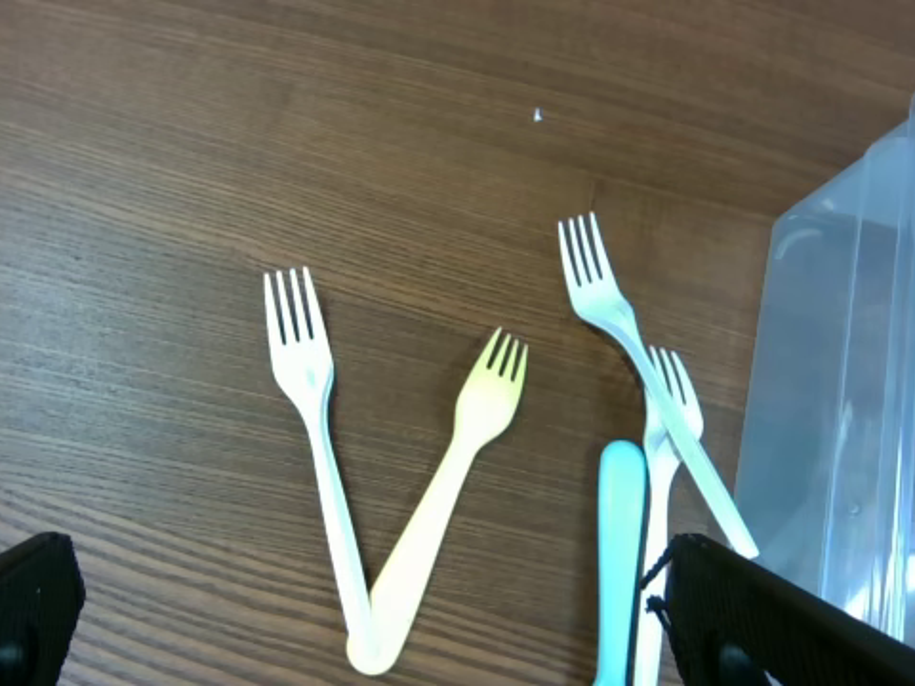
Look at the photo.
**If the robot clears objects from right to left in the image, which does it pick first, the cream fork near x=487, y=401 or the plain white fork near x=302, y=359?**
the cream fork

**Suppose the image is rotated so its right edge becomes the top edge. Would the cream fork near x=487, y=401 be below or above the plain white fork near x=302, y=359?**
above

